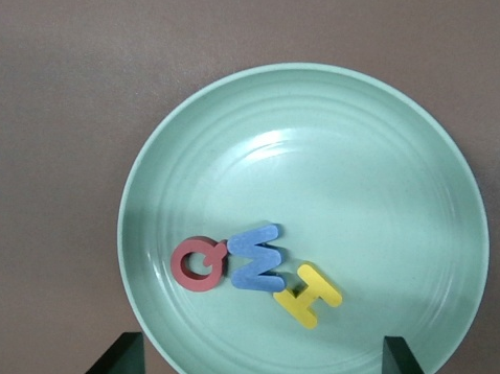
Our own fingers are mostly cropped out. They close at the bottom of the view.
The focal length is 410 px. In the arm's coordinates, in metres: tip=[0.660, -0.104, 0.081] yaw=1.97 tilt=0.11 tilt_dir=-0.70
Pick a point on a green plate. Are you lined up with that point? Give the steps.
Green plate: pixel (411, 157)
Going straight down, the gripper lands at: (284, 291)
Error right in the image ≈ 0.071 m
Error up in the image ≈ 0.078 m
Image right, in the arm's axes = (cos(yaw), sin(yaw)) = (cos(1.97), sin(1.97)) = (-0.389, 0.921)
Image up, in the arm's axes = (-sin(yaw), cos(yaw)) = (-0.921, -0.389)
Move = error right · image right + error up · image up = 0.071 · (-0.389, 0.921) + 0.078 · (-0.921, -0.389) = (-0.099, 0.035) m
Target = tip + move = (0.660, -0.104) + (-0.099, 0.035) = (0.561, -0.069) m
Length of the move = √((-0.099)² + 0.035²) = 0.105 m
Lined up (within 0.02 m)? 0.105 ≥ 0.02, so no
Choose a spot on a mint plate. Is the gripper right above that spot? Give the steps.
Mint plate: pixel (370, 209)
Going straight down, the gripper lands at: (284, 291)
Error right in the image ≈ 0.049 m
Error up in the image ≈ 0.048 m
Image right, in the arm's axes = (cos(yaw), sin(yaw)) = (cos(1.97), sin(1.97)) = (-0.389, 0.921)
Image up, in the arm's axes = (-sin(yaw), cos(yaw)) = (-0.921, -0.389)
Move = error right · image right + error up · image up = 0.049 · (-0.389, 0.921) + 0.048 · (-0.921, -0.389) = (-0.063, 0.026) m
Target = tip + move = (0.660, -0.104) + (-0.063, 0.026) = (0.597, -0.078) m
Length of the move = √((-0.063)² + 0.026²) = 0.068 m
Lined up (within 0.02 m)? 0.068 ≥ 0.02, so no
